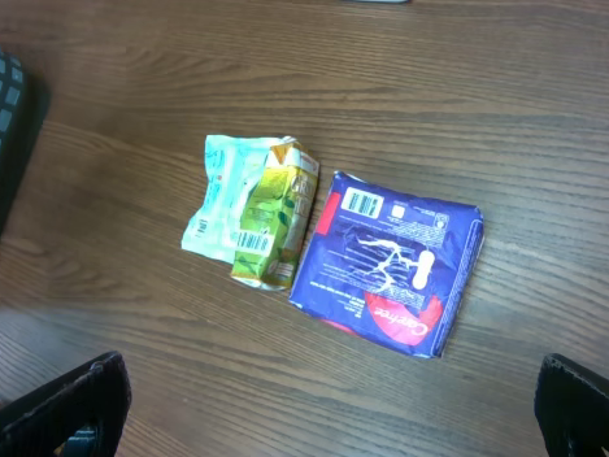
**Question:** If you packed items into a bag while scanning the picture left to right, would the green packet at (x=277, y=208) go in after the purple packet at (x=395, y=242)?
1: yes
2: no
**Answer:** 2: no

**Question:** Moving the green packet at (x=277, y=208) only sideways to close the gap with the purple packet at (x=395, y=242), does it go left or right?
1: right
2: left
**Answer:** 1: right

